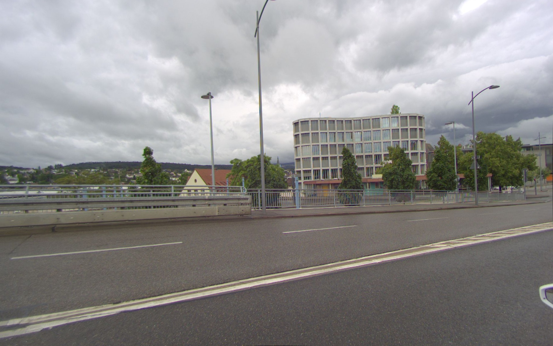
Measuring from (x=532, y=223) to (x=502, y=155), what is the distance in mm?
51789

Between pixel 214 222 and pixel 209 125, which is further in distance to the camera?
pixel 209 125

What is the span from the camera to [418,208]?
56.7 ft

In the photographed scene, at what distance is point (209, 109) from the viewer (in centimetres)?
1464

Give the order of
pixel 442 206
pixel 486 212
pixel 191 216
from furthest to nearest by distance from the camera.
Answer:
pixel 442 206 → pixel 486 212 → pixel 191 216

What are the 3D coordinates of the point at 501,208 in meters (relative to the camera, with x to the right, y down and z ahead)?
(13.18, 1.91, 16.76)

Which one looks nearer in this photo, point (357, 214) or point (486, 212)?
point (357, 214)

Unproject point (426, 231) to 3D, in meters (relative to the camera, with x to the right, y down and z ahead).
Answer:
(4.32, 1.59, 8.31)

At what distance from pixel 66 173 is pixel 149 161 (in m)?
52.7

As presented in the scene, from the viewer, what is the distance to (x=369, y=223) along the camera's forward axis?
32.5 ft

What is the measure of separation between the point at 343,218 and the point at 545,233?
19.5 ft

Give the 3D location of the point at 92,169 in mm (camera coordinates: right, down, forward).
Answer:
(-36065, -991, 55088)

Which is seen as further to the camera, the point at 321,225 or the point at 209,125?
the point at 209,125

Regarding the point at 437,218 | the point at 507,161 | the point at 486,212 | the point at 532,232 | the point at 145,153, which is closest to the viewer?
the point at 532,232

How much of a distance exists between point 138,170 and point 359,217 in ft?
32.2

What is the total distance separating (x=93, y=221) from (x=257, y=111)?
7.24 metres

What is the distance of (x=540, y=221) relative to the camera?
10.2 meters

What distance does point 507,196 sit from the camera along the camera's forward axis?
30590 millimetres

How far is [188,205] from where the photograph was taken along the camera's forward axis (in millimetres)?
10385

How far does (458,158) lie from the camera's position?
5472cm

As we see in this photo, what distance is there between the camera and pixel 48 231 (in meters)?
7.99

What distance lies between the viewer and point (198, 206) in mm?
10511

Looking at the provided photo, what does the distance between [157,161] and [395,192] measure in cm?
1737
